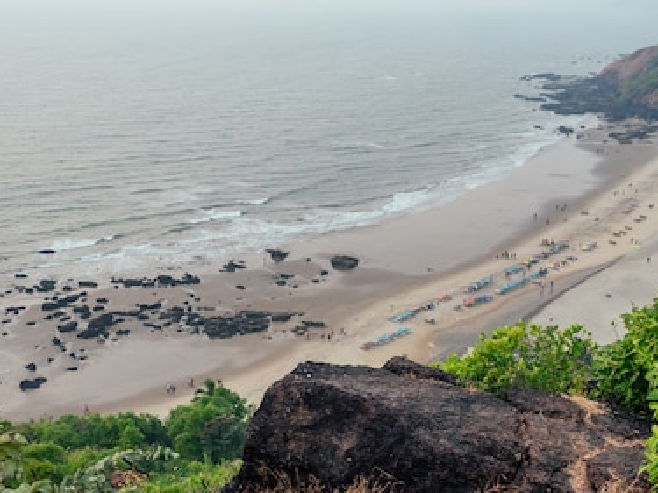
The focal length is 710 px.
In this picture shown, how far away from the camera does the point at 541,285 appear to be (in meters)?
46.7

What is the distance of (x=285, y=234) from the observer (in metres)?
56.2

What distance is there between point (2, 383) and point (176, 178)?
3217 centimetres

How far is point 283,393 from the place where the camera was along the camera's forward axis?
838 cm

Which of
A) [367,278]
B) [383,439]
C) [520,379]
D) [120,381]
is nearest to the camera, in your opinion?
[383,439]

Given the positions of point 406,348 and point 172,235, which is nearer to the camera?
point 406,348

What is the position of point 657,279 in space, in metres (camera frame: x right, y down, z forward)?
(21.55, 2.20, 45.47)

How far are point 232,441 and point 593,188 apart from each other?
162 ft

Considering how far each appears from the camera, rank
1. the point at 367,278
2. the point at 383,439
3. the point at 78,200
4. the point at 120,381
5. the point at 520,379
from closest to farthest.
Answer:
the point at 383,439 < the point at 520,379 < the point at 120,381 < the point at 367,278 < the point at 78,200

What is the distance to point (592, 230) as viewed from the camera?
5608cm

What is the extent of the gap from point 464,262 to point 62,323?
89.8 feet

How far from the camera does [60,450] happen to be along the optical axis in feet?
87.2

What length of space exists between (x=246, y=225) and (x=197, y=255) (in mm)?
6599

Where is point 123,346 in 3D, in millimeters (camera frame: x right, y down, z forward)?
(-11811, 5758, 41353)

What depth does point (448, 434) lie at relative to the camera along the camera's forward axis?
785 centimetres

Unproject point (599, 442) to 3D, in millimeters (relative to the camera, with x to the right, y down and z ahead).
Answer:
(3067, 2230, 7925)

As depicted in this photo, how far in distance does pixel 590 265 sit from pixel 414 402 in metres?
44.8

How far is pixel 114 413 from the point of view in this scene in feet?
117

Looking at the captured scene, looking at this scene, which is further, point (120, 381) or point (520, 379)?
point (120, 381)

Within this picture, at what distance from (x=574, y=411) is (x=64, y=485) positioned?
5.97m

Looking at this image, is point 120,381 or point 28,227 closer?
point 120,381

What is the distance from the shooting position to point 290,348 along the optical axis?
40682 millimetres

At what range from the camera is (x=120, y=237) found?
54.6 meters
